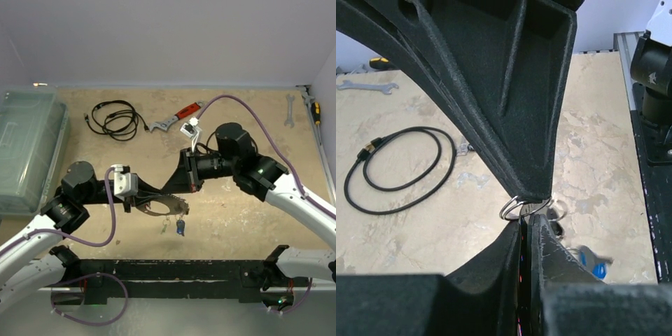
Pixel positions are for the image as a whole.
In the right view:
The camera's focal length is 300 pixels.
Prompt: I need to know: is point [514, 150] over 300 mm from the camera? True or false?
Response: false

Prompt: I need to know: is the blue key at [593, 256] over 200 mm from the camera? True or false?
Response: true

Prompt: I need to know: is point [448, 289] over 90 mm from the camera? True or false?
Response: false

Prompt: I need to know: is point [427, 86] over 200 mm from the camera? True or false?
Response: false

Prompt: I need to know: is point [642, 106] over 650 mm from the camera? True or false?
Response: false

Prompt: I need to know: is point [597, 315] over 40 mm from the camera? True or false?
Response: false

